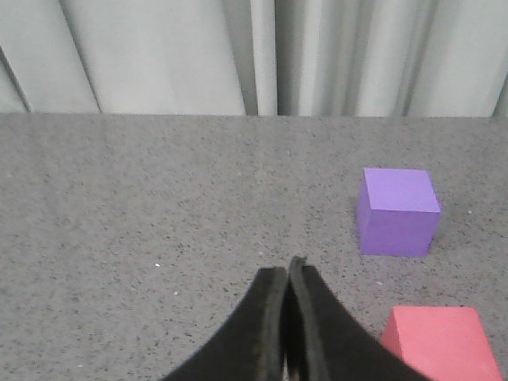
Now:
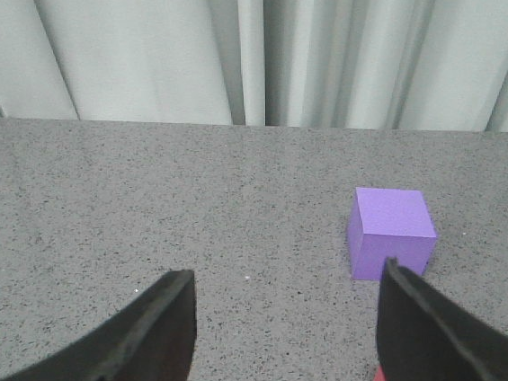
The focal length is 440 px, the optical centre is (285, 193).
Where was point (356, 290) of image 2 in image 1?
[364, 264]
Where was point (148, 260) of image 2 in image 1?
[168, 238]
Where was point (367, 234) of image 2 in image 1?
[374, 209]
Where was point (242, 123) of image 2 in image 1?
[255, 113]
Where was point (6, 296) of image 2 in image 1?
[37, 270]
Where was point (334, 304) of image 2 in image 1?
[344, 276]
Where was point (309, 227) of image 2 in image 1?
[319, 208]
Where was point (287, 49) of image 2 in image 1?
[297, 41]
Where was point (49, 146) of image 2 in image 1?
[74, 137]
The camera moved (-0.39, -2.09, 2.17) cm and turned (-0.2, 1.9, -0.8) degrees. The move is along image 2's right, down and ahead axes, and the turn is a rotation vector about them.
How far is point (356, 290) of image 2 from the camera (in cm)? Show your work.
In image 1: (364, 264)
Lens distortion: small
Corrected for the turn = (364, 264) rotated by (0.2, -1.9, 0.8) degrees = (348, 263)
Shift in y = 263 − 290 = -27 px
Pixels from centre = 263 − 193 = 70 px
Depth = (focal length × move down − pixels from centre × move ahead) / shift = (440 × (-2.09) − 70 × 2.17) / (-27) = (-919.6 − 151.9) / (-27) = -1071.5 / (-27) = 39.7 cm
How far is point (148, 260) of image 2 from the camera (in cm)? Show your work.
In image 1: (168, 238)
Lens distortion: small
Corrected for the turn = (168, 238) rotated by (0.2, -1.9, 0.8) degrees = (152, 235)
Shift in y = 235 − 260 = -25 px
Pixels from centre = 235 − 193 = 42 px
Depth = (focal length × move down − pixels from centre × move ahead) / shift = (440 × (-2.09) − 42 × 2.17) / (-25) = (-919.6 − 91.14) / (-25) = -1010.74 / (-25) = 40.4 cm
